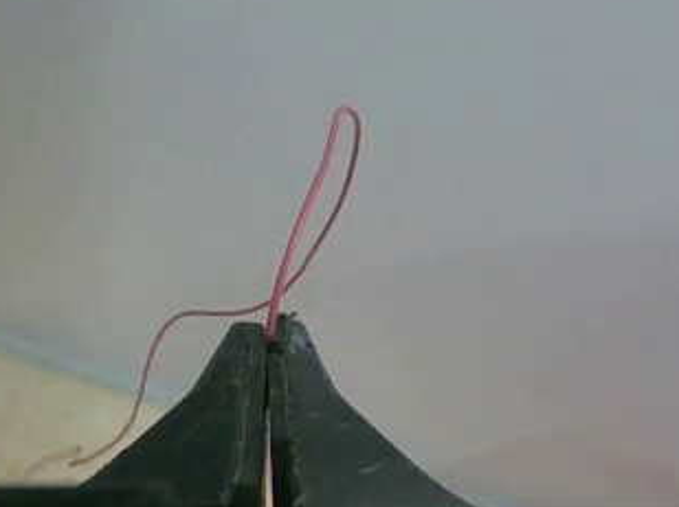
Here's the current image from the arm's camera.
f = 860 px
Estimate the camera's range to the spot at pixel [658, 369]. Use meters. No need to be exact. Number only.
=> 0.72
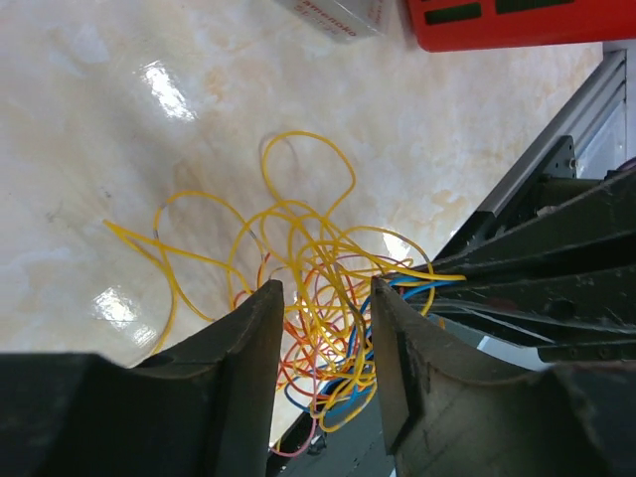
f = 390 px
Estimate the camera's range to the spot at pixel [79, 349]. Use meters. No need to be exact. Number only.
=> 0.17
